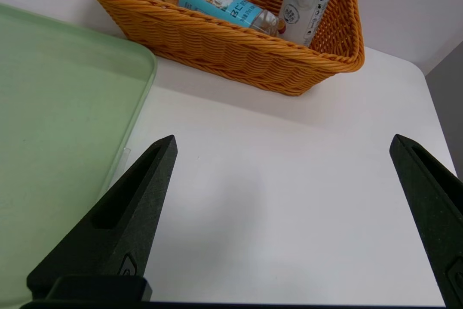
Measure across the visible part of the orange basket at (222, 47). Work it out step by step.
Actual size ≈ 23.9 cm
Opposite edges: (147, 47), (363, 47)
Size in pixels = 363 - 147 = 216 px
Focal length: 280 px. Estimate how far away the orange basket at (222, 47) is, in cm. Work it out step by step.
Distance from the camera = focal length × actual size / size in pixels = 280 × 23.9 / 216 = 31.0 cm
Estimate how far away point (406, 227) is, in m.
0.301
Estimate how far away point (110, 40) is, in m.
0.306
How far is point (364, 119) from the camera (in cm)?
37.2
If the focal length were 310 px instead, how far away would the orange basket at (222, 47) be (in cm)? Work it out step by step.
Distance from the camera = focal length × actual size / size in pixels = 310 × 23.9 / 216 = 34.3 cm
